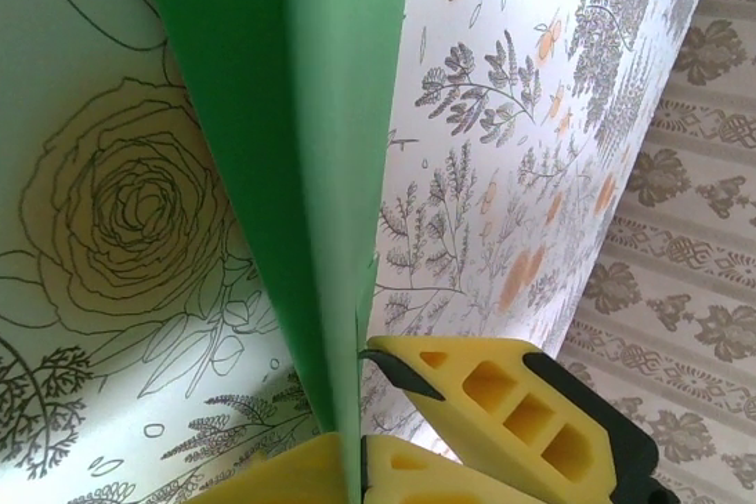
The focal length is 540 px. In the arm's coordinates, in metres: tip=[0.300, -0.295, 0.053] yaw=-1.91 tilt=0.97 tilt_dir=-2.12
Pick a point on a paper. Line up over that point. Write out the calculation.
Paper: at (289, 138)
Where the gripper would land: (207, 370)
Error right in the picture ≈ 0.016 m
Error up in the picture ≈ 0.047 m
Picture right, in the arm's axes = (cos(yaw), sin(yaw)) = (cos(-1.91), sin(-1.91)) = (-0.333, -0.943)
Picture up, in the arm's axes = (-sin(yaw), cos(yaw)) = (0.943, -0.333)
Move = error right * picture right + error up * picture up = 0.016 * (-0.333, -0.943) + 0.047 * (0.943, -0.333) = (0.039, -0.031) m
Target = tip + move = (0.300, -0.295) + (0.039, -0.031) = (0.339, -0.326) m
Distance to move = sqrt(0.039^2 + (-0.031)^2) = 0.050 m
Lined up to begin with (within 0.02 m)? 0.050 >= 0.02, so no
